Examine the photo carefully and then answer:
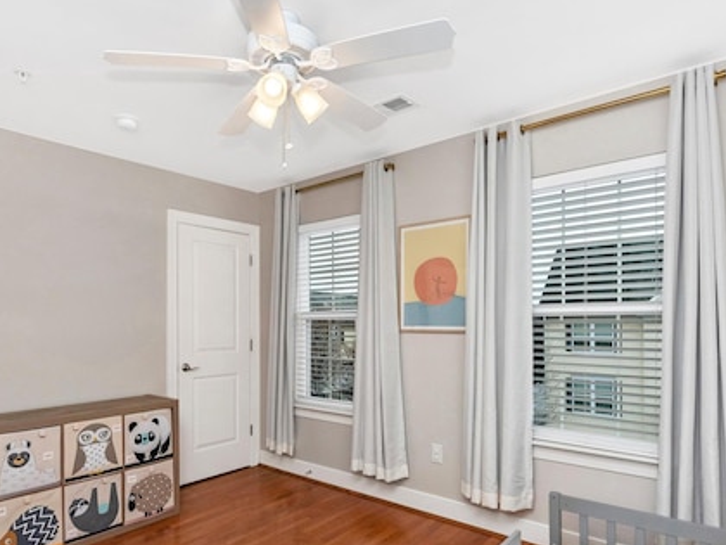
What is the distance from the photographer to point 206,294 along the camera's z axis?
390cm

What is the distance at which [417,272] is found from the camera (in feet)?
11.2

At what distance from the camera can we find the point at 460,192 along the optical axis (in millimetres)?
3290

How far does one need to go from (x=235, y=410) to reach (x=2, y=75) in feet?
9.39

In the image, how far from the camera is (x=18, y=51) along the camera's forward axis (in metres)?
2.10

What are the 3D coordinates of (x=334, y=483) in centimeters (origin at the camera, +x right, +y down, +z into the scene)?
(-24, 171, 367)

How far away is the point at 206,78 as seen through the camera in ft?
7.86

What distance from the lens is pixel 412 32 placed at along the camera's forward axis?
5.31 ft

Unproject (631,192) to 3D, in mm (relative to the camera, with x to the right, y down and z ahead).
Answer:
(1400, -395, 2740)

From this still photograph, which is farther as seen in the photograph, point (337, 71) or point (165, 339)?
point (165, 339)

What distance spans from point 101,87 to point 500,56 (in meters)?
1.95

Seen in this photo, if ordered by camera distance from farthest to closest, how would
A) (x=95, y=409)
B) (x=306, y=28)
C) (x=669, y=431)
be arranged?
1. (x=95, y=409)
2. (x=669, y=431)
3. (x=306, y=28)

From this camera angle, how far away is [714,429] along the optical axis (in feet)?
7.33

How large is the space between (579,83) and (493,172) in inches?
23.8

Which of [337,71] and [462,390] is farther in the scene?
[462,390]

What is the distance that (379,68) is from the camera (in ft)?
7.82

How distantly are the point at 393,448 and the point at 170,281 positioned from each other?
212 centimetres

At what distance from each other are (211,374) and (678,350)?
318 centimetres

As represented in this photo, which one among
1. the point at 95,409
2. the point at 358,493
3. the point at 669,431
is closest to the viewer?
the point at 669,431

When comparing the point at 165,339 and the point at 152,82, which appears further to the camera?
the point at 165,339

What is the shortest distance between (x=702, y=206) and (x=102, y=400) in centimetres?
364

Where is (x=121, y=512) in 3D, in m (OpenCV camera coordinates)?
(-1.51, 1.51, 2.71)

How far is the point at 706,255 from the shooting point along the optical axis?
2.36 metres
